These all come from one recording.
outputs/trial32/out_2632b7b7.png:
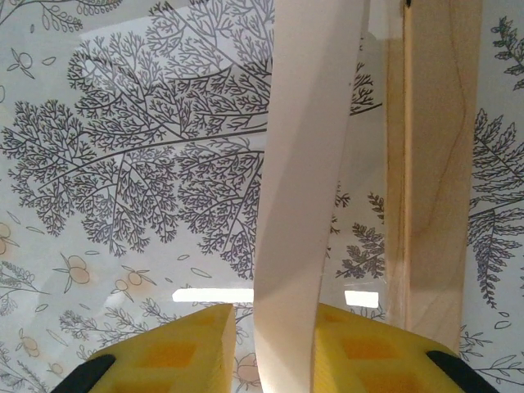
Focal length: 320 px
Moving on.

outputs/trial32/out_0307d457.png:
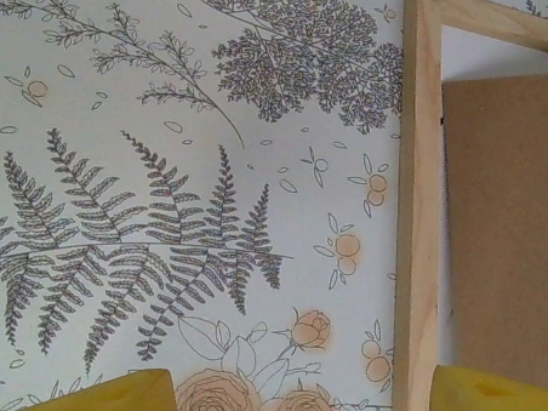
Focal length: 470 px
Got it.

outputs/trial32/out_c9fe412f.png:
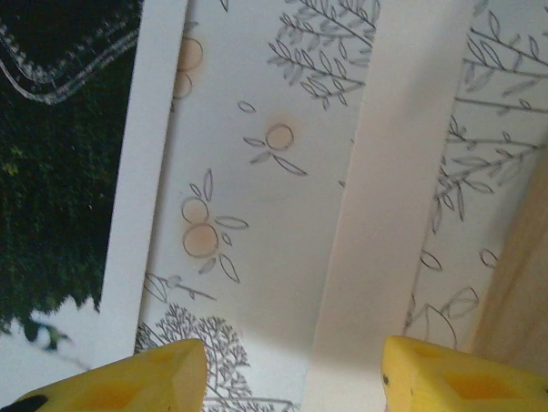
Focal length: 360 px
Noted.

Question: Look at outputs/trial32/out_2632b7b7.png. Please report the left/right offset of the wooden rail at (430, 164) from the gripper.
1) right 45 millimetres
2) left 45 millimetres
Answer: 1

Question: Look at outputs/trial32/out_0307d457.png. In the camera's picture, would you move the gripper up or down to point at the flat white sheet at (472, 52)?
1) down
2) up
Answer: 2

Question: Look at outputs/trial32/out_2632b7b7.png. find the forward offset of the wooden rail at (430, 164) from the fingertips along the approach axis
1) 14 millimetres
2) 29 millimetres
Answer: 1

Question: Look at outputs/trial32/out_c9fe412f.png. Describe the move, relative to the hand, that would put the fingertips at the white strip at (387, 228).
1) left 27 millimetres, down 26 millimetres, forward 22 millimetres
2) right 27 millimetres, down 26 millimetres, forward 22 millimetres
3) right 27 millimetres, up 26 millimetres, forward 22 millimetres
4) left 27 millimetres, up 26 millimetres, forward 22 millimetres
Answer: 3

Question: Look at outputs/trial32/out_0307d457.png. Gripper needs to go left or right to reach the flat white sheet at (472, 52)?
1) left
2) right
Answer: 2

